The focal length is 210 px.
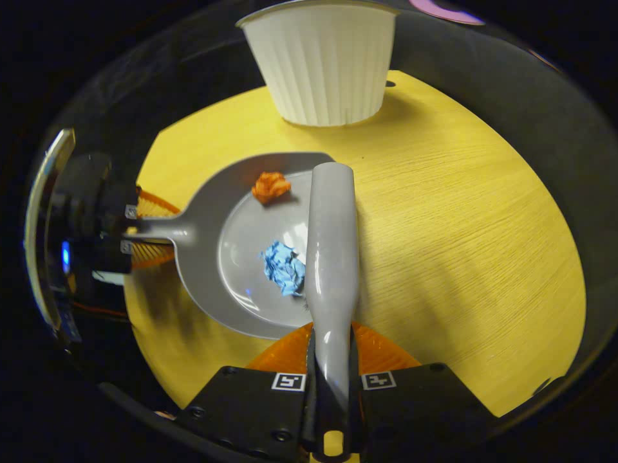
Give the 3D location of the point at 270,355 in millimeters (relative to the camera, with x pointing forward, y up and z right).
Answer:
(88, -73, -23)

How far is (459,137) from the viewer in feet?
0.855

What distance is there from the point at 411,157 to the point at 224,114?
42.7 cm

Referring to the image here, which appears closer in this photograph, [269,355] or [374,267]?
[269,355]

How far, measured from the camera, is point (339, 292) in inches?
4.34

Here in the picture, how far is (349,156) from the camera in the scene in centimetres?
27.1

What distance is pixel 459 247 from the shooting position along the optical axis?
0.193 metres

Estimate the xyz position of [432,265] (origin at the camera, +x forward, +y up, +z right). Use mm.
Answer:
(194, -42, 134)

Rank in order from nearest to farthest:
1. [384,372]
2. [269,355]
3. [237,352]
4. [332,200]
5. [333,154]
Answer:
[384,372] → [269,355] → [332,200] → [237,352] → [333,154]

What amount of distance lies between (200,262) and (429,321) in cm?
26.9

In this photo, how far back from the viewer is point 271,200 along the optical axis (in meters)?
0.250

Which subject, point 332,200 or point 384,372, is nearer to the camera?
point 384,372

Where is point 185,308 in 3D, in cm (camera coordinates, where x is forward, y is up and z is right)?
(22.8, -11.6, -17.2)

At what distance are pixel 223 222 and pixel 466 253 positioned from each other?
1.001ft

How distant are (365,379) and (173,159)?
1.630ft

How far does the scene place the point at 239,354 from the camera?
0.194 m

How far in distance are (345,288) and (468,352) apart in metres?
0.195

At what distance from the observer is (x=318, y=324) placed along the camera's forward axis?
0.105 m

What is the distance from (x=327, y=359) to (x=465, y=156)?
359mm

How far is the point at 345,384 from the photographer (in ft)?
0.255

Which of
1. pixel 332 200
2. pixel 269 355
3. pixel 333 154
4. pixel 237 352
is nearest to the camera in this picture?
pixel 269 355

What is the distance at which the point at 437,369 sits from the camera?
5.5 cm

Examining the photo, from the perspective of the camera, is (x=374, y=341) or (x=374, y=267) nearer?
(x=374, y=341)
